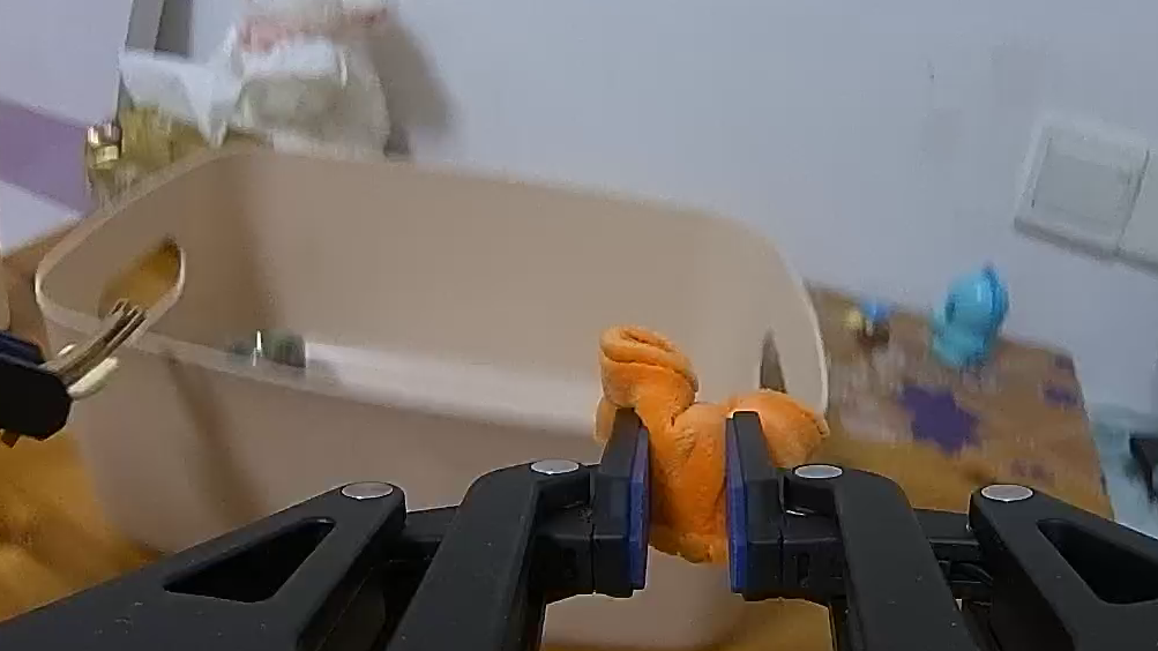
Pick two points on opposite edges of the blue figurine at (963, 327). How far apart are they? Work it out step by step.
True span ≈ 7.4 cm
Edge pixels: (945, 364), (993, 267)
Span in pixels = √((993 − 945)² + (364 − 267)²) = 108 px
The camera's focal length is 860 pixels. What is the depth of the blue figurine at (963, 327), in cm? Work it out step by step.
Distance from the camera = focal length × true span / span in pixels = 860 × 7.4 / 108 = 58.9 cm
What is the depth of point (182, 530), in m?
0.26
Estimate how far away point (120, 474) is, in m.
0.25
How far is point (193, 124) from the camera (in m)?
0.53
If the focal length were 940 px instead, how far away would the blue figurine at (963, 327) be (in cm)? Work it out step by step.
Distance from the camera = focal length × true span / span in pixels = 940 × 7.4 / 108 = 64.4 cm
